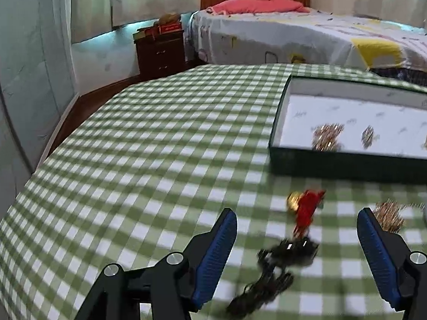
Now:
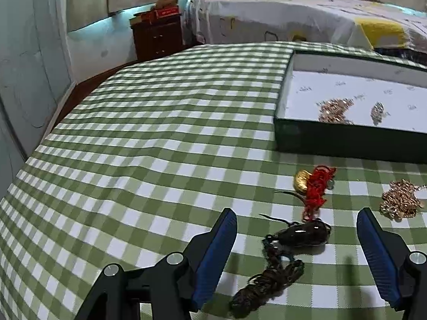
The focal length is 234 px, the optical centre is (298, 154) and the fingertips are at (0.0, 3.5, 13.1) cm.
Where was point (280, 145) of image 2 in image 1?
[275, 169]
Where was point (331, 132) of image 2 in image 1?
[323, 157]
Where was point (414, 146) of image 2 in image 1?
[401, 168]
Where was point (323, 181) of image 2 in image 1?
[313, 202]
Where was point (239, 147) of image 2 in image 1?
[238, 169]
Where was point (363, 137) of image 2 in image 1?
[353, 161]
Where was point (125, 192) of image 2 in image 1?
[134, 208]
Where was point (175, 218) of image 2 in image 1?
[180, 233]
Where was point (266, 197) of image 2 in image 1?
[262, 215]
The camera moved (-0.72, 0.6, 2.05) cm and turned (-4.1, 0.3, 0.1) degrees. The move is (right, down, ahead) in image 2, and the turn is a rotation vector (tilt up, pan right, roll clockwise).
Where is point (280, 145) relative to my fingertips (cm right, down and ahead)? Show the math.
Same point in image 1: (275, 169)
Lens distortion: small
Corrected for the turn = (275, 169) rotated by (4.1, -0.3, -0.1) degrees = (274, 152)
Parallax in y = 152 − 145 = 7 px, too small to triangulate
Depth ≈ 20.4 cm
Right of the camera = (x − centre x) × depth ÷ focal length = (280 − 298) × 20.4 ÷ 234 = -1.6 cm
Down from the camera = (y − centre y) × depth ÷ focal length = (145 − 154) × 20.4 ÷ 234 = -0.8 cm
From the fingertips = (right, down, depth) − fingertips = (-1.6, -0.8, 20.4) − (0.0, 3.5, 13.1) = (-1.6, -4.3, 7.3) cm
Between the fingers? no
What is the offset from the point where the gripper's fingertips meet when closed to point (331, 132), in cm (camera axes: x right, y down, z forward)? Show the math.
Same point in image 1: (323, 157)
Lens distortion: small
Corrected for the turn = (323, 157) rotated by (4.1, -0.3, -0.1) degrees = (322, 140)
Parallax in x = 322 − 331 = -9 px, too small to triangulate
Depth ≈ 18.9 cm
Right of the camera = (x − centre x) × depth ÷ focal length = (331 − 298) × 18.9 ÷ 234 = 2.7 cm
Down from the camera = (y − centre y) × depth ÷ focal length = (132 − 154) × 18.9 ÷ 234 = -1.8 cm
From the fingertips = (right, down, depth) − fingertips = (2.7, -1.8, 18.9) − (0.0, 3.5, 13.1) = (2.7, -5.3, 5.8) cm
Between the fingers? no
